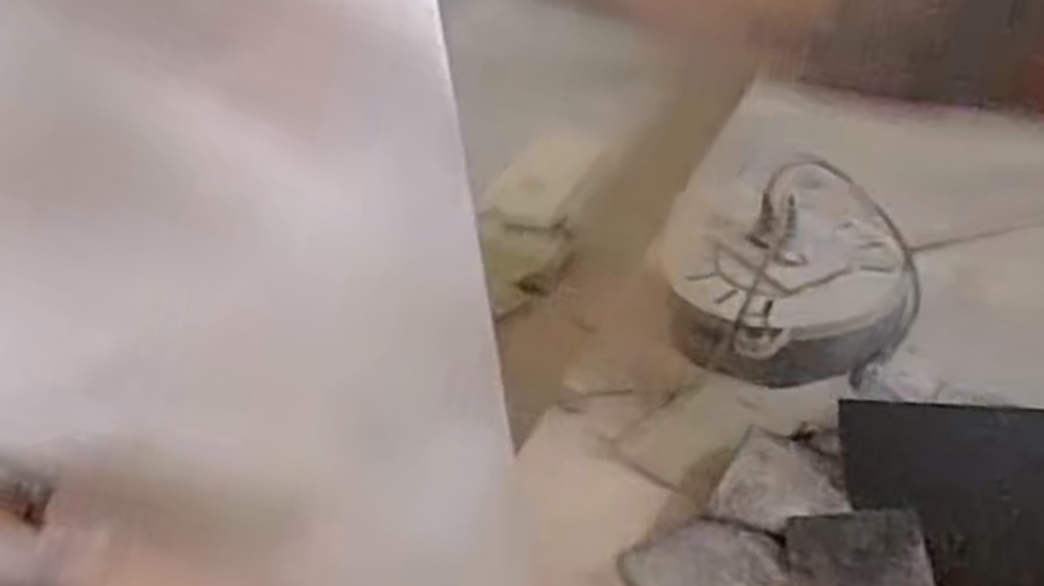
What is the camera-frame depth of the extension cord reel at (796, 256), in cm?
106.8
